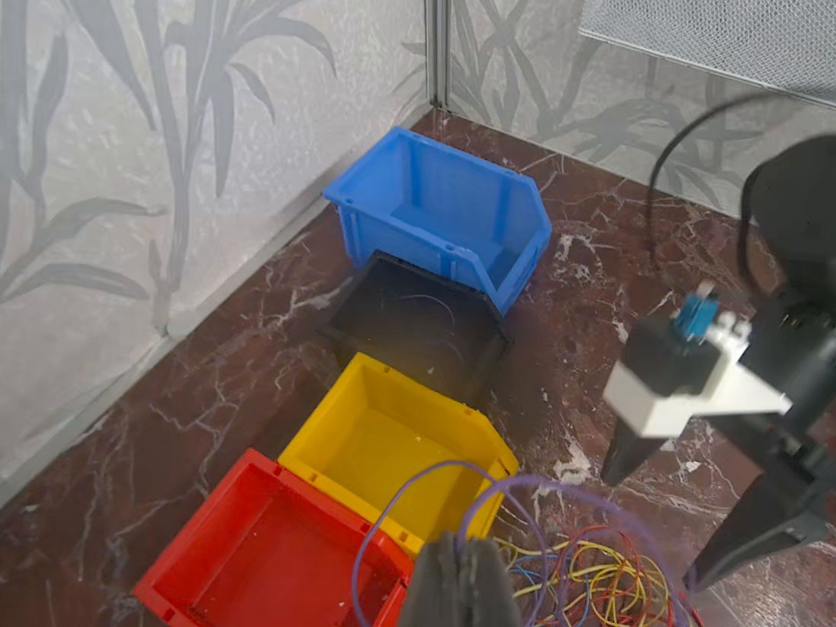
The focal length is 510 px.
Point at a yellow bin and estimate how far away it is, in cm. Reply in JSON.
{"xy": [383, 428], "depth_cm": 53.4}
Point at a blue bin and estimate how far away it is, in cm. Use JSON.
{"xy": [428, 204], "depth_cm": 73.7}
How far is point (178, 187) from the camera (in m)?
0.57
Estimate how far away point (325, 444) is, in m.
0.48
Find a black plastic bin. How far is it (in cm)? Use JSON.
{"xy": [419, 321], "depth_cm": 62.0}
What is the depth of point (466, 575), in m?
0.08
